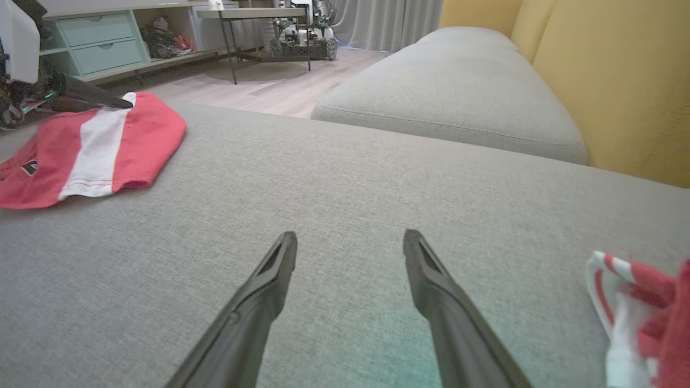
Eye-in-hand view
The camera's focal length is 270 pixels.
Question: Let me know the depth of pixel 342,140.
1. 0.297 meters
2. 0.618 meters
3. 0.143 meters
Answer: 1

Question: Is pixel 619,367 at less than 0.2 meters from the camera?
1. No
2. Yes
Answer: 2

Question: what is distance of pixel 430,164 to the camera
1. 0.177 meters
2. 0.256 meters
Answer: 2

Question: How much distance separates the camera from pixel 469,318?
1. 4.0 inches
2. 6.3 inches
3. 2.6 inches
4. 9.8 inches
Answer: 3

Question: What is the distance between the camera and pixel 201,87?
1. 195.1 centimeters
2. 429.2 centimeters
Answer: 1

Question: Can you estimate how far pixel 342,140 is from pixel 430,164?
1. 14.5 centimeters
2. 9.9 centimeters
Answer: 2

